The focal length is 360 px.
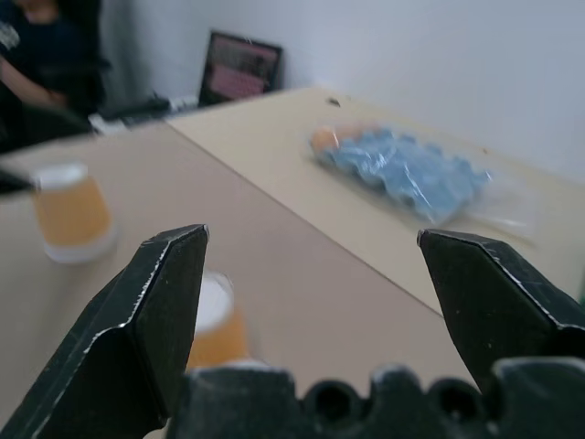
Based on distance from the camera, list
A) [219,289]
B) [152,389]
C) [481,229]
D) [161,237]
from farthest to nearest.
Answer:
[481,229] > [219,289] > [161,237] > [152,389]

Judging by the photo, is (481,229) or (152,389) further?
(481,229)

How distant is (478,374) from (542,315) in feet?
0.072

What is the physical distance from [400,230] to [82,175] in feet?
1.161

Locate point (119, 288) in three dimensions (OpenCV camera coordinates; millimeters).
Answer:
(-30, 12, 64)

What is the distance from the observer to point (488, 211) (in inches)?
18.57

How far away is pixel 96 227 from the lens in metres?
0.378

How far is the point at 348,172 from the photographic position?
1.787 feet

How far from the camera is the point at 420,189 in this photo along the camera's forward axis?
1.427 feet

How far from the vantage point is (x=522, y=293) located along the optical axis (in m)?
0.063

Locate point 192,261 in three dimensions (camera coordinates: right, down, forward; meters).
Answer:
(-0.023, 0.010, 0.086)

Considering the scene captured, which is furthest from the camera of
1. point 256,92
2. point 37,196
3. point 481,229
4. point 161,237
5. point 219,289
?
point 256,92

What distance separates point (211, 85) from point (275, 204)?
728mm

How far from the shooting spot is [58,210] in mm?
350

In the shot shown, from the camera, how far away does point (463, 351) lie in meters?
0.079

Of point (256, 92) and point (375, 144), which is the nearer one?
point (375, 144)

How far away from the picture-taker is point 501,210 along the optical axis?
47.6 cm

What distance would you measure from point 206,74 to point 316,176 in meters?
0.714

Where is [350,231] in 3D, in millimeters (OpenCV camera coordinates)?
(75, 16, 428)

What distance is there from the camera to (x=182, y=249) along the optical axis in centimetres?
7.9

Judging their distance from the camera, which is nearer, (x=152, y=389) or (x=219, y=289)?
(x=152, y=389)

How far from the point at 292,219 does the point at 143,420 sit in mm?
384
